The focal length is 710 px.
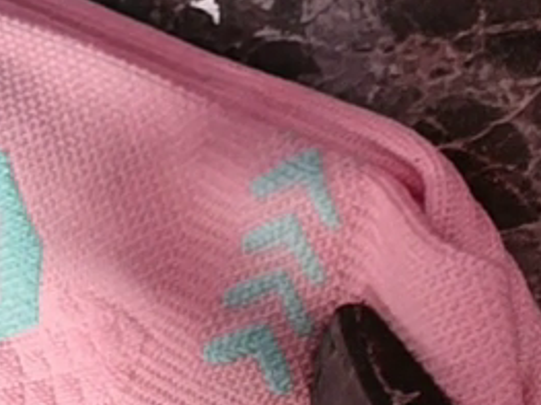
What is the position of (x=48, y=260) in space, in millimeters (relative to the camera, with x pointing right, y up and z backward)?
(-35, -10, -110)

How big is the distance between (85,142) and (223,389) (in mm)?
43

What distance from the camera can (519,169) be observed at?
0.289 feet

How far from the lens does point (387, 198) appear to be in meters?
0.085

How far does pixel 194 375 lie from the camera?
0.338 ft

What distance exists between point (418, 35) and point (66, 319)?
0.071 meters

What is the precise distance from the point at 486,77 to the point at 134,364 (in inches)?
2.62

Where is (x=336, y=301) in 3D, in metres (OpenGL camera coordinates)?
(0.009, -0.013, -0.093)

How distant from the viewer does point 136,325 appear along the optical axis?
10.6cm

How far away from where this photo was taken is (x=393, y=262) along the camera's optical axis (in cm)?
8.6

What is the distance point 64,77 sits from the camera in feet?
0.343

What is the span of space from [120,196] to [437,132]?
0.153 ft

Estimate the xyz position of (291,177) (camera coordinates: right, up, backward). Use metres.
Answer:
(0.003, 0.003, -0.092)

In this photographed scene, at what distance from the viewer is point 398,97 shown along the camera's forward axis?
9.5 cm

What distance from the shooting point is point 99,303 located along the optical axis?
0.353 ft

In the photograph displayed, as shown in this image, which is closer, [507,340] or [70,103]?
[507,340]

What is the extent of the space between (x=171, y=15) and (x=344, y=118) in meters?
0.038

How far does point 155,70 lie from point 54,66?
0.017 m

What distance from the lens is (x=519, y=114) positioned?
87 millimetres
